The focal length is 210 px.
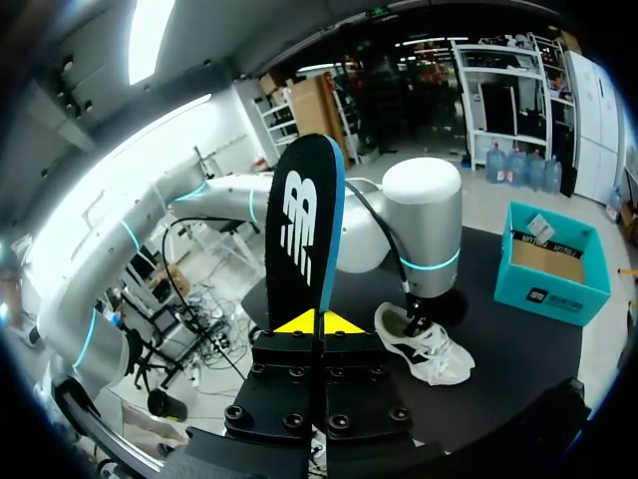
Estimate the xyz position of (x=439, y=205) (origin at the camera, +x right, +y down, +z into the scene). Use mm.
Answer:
(120, -31, 189)

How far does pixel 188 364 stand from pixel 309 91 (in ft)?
13.33

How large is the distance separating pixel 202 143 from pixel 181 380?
178.48 inches

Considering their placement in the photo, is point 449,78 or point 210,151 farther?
point 210,151

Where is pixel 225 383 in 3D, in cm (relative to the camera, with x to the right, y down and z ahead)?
(-73.4, 114.6, 121.6)

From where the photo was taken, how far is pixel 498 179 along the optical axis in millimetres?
1844

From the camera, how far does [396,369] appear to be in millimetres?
414

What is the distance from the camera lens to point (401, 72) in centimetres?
279.0

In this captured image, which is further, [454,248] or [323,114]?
[323,114]

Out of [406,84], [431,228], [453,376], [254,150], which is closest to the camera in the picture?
[431,228]

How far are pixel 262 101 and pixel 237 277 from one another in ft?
14.92

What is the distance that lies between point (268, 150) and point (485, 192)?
190.52 inches

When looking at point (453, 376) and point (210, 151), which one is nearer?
point (453, 376)

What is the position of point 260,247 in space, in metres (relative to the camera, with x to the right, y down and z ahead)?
(-0.743, 0.155, 2.545)

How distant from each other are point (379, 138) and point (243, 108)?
10.814 feet

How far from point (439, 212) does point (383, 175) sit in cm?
308.5

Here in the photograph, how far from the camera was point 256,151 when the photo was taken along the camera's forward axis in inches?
191.43

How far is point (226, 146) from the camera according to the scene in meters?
3.72

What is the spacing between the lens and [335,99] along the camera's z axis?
3.01 m

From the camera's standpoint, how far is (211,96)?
3661mm

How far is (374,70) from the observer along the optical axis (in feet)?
10.24

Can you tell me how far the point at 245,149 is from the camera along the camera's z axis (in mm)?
4642

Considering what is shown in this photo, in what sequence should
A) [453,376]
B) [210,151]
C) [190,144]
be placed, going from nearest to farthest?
[453,376] → [190,144] → [210,151]
